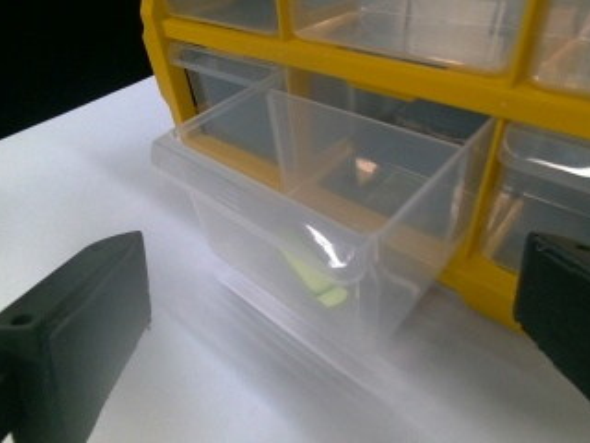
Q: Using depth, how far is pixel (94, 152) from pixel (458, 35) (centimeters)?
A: 34.9 centimeters.
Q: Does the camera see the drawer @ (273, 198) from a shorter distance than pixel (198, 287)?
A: Yes.
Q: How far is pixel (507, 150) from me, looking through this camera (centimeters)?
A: 16.0 centimeters.
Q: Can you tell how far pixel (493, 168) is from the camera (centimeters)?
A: 17.7 centimeters.
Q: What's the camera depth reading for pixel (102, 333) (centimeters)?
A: 7.3 centimeters.
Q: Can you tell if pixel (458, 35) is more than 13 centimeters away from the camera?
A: Yes.
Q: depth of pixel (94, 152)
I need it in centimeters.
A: 39.1 centimeters.
